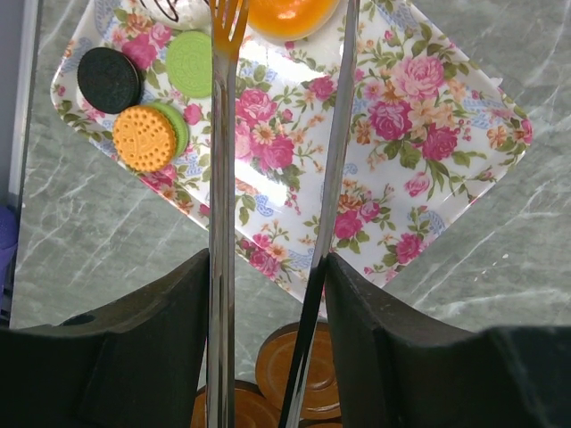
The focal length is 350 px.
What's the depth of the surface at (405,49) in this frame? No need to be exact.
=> Approximately 24 cm
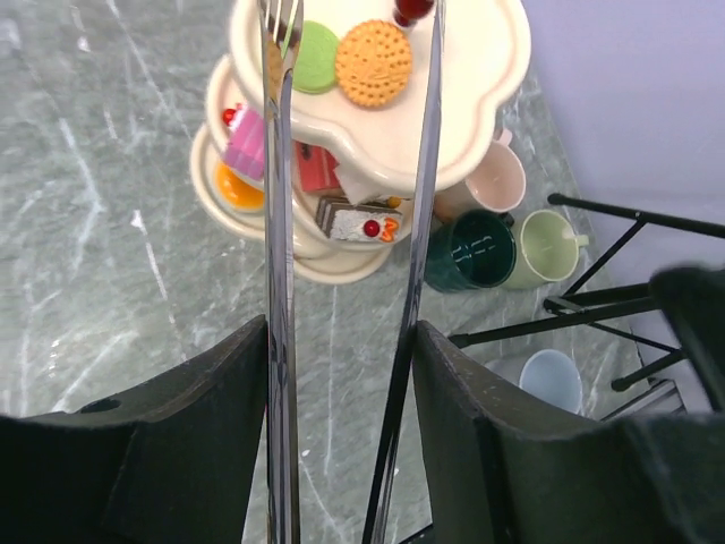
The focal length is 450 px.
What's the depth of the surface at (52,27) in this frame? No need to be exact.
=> Approximately 45 cm
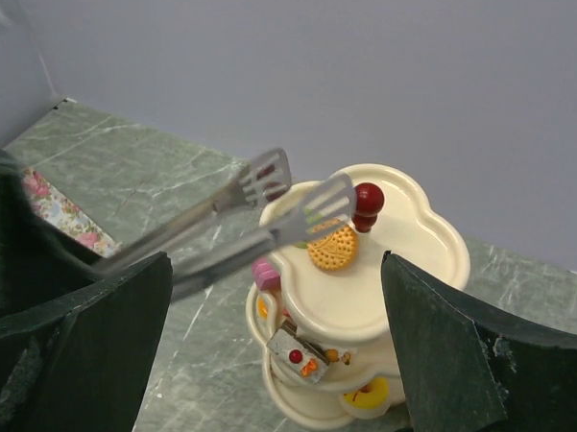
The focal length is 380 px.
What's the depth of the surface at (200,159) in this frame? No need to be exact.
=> Approximately 76 cm
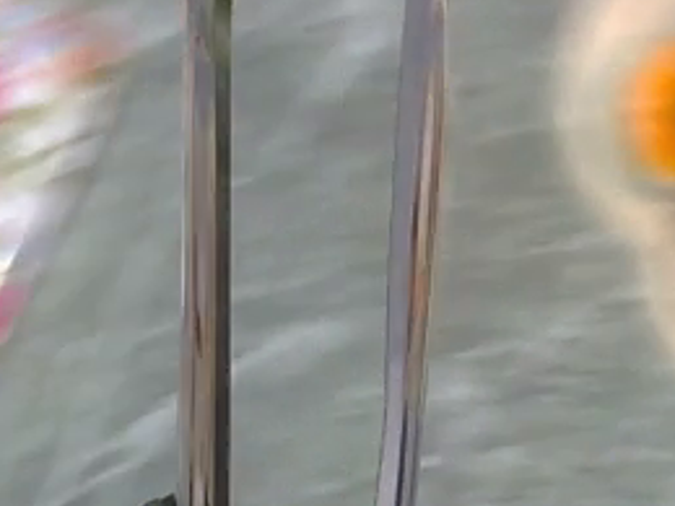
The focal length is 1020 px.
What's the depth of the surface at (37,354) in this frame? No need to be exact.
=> Approximately 40 cm
